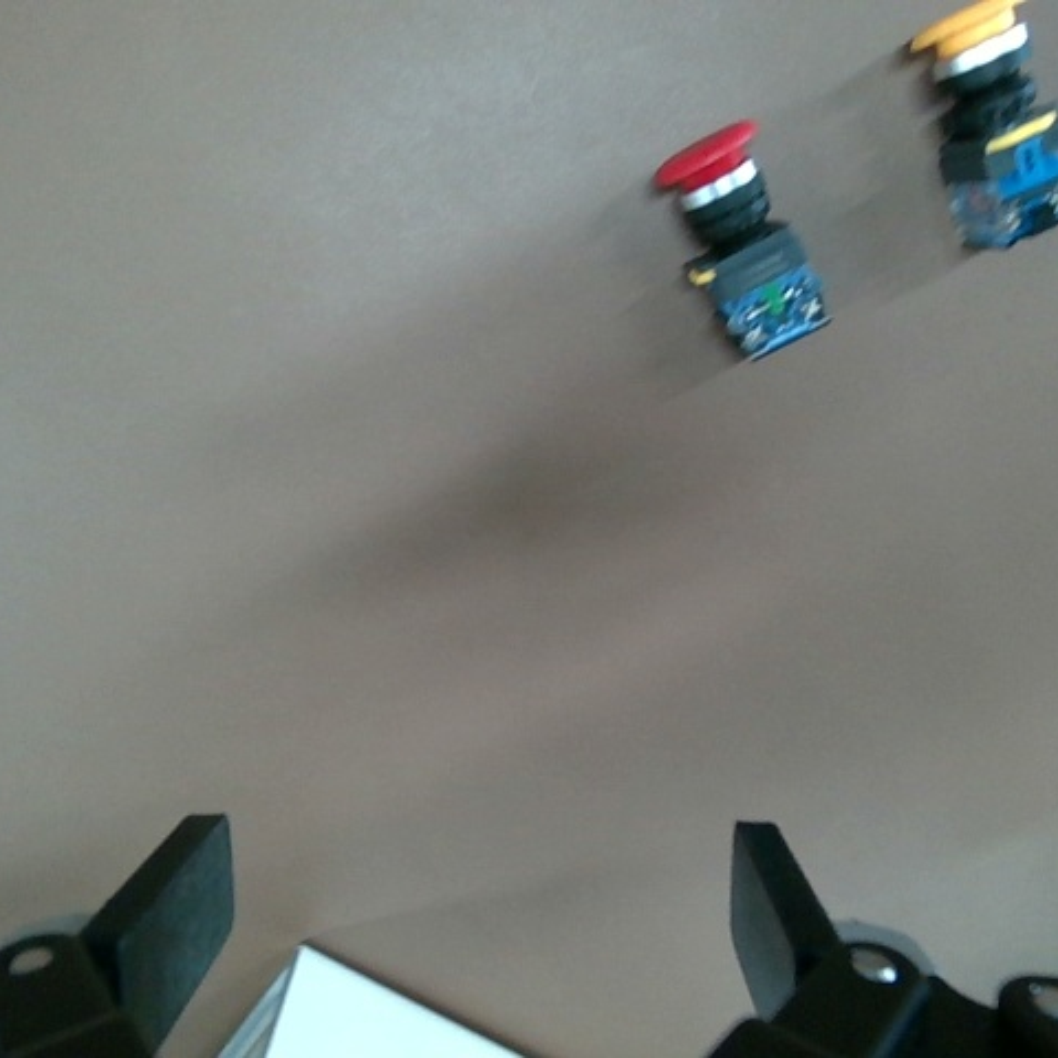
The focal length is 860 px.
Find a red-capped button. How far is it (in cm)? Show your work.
Location: (713, 155)
Opposite edges: (657, 185), (752, 138)
Span in pixels = √((752 - 657)² + (185 - 138)²) = 106 px
Actual span ≈ 3.6 cm
Distance from the camera = focal length × actual span / span in pixels = 860 × 3.6 / 106 = 29.2 cm
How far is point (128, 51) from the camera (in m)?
0.30
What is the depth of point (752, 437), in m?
0.36
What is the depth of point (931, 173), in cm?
32.4
